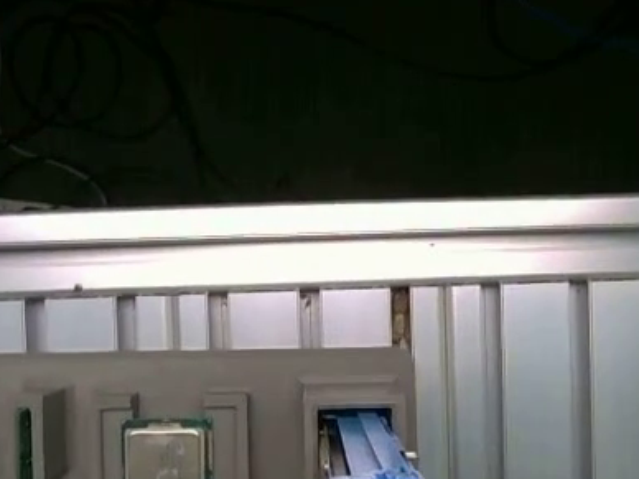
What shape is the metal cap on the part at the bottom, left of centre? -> Roughly square, with rounded corners
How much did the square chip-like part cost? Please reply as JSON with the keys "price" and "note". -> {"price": null, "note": "The photo doesn't show what it cost."}
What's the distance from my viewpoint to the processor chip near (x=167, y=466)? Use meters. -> 0.256
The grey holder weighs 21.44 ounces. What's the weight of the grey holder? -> 21.44 ounces
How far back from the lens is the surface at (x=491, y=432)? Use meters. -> 0.275
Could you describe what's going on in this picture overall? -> A grey holder with several computer-type parts sits on a slotted, silvery metal surface, including a square chip-like piece and a blue item in a recess. Beyond the metal edge, the background is very dark, with some loose cables visible.
